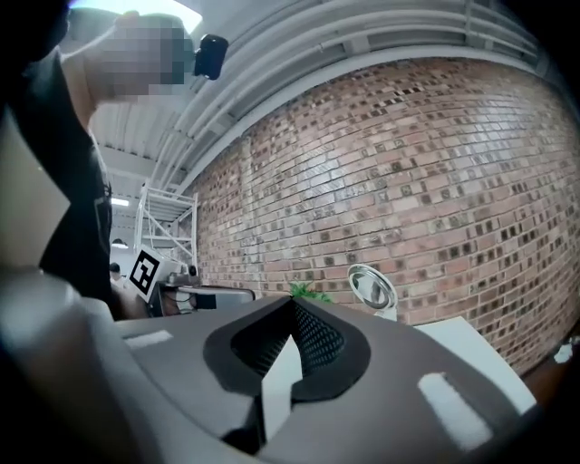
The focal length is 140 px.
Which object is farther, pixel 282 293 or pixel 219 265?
pixel 219 265

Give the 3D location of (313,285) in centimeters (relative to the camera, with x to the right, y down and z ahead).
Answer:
(11.3, 28.1, 66.5)

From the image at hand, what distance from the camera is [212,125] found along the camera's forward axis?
1.25 m

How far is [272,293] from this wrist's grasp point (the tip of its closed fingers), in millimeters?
768

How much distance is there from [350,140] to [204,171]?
5.748ft

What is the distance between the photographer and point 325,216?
2.187ft

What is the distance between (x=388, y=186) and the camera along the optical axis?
521 mm

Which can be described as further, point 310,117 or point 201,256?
point 201,256

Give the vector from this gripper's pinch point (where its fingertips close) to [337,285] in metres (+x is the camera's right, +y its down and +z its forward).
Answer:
(0.226, 0.202, 0.495)

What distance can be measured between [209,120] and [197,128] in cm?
18.7

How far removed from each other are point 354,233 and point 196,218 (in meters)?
1.64

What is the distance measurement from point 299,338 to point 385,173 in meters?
0.70

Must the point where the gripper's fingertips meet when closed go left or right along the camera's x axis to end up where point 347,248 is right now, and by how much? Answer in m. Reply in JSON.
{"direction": "right", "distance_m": 0.266}

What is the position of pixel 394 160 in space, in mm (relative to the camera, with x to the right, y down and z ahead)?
(481, -325, 506)

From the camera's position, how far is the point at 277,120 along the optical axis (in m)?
0.93

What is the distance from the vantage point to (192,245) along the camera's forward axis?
1.34 meters

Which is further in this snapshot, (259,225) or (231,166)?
(231,166)

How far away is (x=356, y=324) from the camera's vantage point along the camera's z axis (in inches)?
2.48

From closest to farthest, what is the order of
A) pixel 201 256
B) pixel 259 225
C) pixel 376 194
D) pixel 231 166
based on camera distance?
1. pixel 376 194
2. pixel 259 225
3. pixel 231 166
4. pixel 201 256

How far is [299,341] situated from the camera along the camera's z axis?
0.09 m

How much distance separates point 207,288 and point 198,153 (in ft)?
9.20

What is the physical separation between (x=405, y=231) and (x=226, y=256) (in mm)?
1202

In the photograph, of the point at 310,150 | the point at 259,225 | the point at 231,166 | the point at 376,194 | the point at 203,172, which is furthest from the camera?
the point at 203,172

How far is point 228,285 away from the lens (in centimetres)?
103.1

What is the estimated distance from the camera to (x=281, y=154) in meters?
0.86

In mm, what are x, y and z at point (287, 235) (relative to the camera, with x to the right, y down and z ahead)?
(-18, 25, 774)

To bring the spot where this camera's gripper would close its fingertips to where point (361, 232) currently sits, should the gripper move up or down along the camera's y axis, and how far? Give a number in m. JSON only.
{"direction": "up", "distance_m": 0.046}
